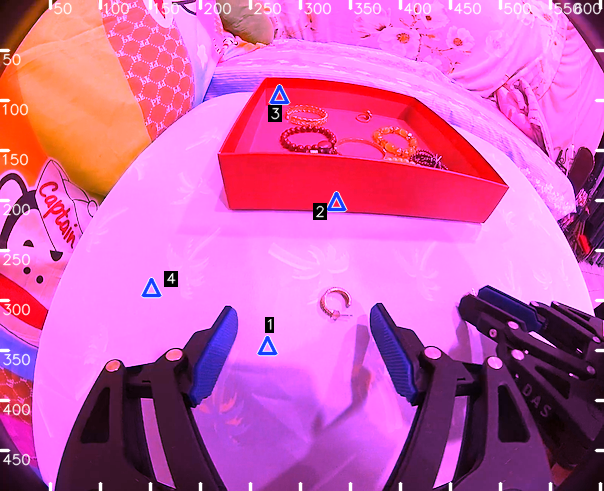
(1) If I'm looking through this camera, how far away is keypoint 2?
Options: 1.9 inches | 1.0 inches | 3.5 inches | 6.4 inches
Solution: 6.4 inches
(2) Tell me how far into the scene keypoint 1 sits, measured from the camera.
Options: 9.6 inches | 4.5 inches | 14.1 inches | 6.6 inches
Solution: 4.5 inches
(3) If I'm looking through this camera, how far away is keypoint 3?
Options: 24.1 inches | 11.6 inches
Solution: 11.6 inches
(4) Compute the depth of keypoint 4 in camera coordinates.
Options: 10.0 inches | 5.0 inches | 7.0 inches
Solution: 5.0 inches
